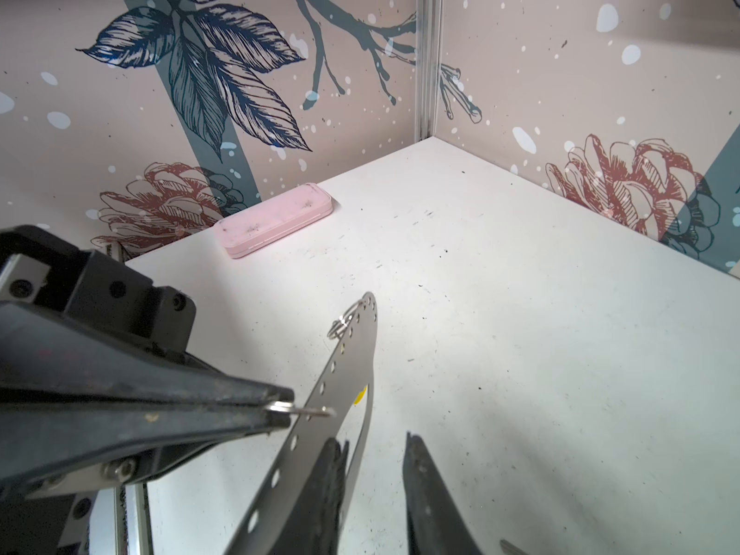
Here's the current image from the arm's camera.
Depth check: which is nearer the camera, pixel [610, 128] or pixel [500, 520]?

pixel [500, 520]

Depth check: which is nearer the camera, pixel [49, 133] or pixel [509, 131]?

pixel [49, 133]

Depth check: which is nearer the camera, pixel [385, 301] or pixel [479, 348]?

pixel [479, 348]

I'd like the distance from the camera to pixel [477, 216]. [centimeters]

54.7 cm

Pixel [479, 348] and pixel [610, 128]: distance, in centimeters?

41.8 cm

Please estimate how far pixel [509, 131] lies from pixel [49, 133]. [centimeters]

79.2 cm

